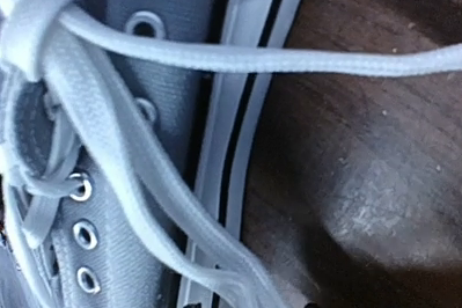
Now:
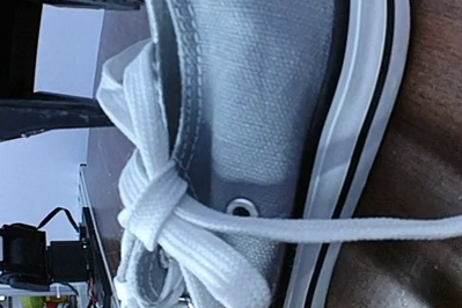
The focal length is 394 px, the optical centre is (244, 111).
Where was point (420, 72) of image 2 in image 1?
out of view
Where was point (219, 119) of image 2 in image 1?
out of view
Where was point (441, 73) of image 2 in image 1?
out of view
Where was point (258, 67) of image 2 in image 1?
out of view
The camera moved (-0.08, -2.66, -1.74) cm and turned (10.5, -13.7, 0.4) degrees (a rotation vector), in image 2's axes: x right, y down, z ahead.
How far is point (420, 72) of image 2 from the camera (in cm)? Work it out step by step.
Match in image 1: out of view, so can't triangulate
Depth by eye: about 9.8 cm
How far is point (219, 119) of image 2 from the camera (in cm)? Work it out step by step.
Match in image 1: out of view, so can't triangulate
Depth by eye: about 9.0 cm
